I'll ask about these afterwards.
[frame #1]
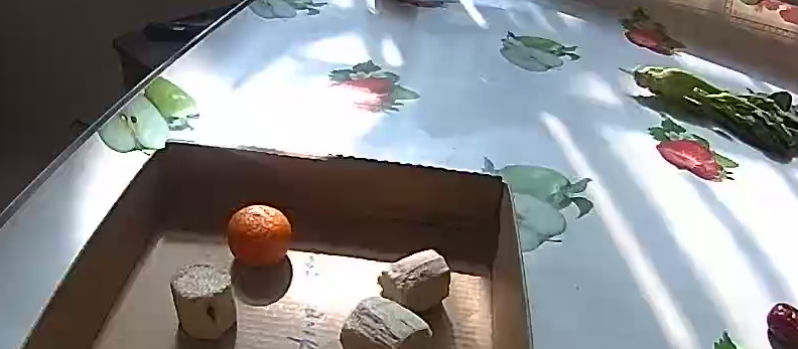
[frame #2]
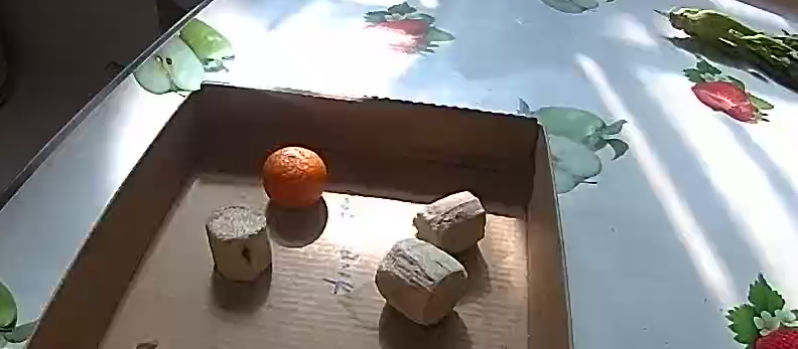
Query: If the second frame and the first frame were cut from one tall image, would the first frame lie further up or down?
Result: Up
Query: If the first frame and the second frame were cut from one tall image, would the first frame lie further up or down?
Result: Up
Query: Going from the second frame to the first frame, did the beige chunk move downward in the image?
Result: Yes
